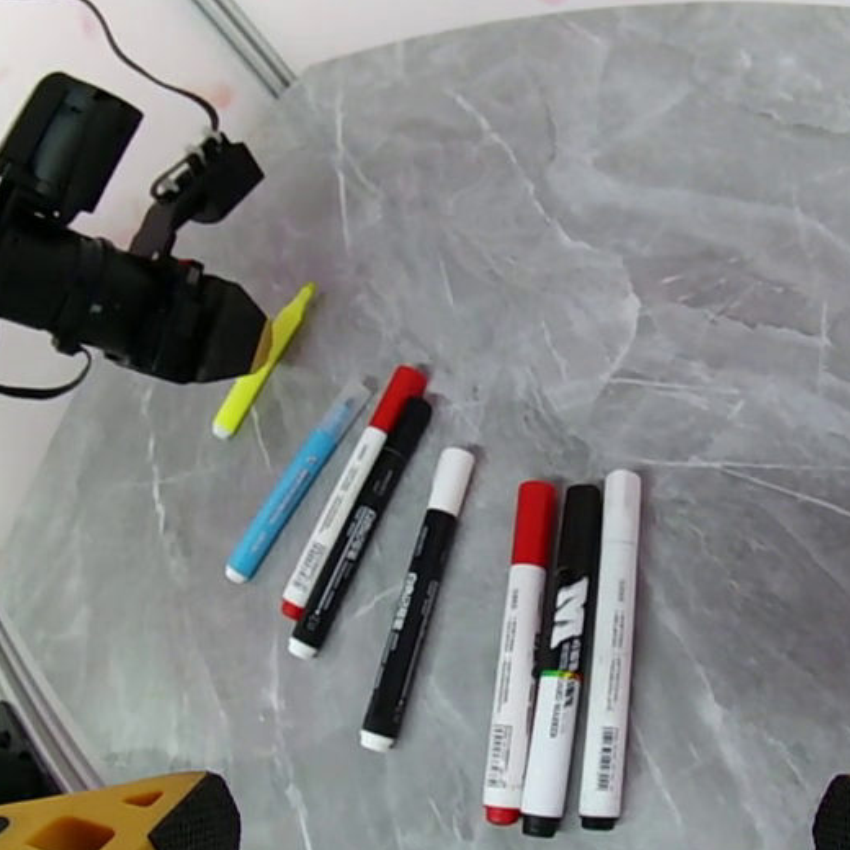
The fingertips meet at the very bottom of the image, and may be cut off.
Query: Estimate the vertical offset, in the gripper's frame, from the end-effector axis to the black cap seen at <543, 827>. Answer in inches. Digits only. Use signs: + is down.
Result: 5.5
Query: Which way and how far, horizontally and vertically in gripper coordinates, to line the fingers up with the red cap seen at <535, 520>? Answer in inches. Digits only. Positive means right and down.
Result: 0.1, 2.6
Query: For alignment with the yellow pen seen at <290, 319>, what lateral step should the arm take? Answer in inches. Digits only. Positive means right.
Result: -6.3
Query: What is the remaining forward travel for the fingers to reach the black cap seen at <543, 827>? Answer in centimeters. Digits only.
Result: 9.4
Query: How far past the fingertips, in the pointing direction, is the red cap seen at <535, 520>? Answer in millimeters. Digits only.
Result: 197
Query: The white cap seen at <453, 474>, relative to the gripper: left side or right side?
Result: left
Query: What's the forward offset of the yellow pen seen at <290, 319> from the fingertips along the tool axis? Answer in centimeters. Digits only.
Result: 38.4
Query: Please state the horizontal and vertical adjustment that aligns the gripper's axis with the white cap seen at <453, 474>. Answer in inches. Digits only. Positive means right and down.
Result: -1.4, 2.4
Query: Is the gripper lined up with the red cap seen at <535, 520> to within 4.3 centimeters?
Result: no
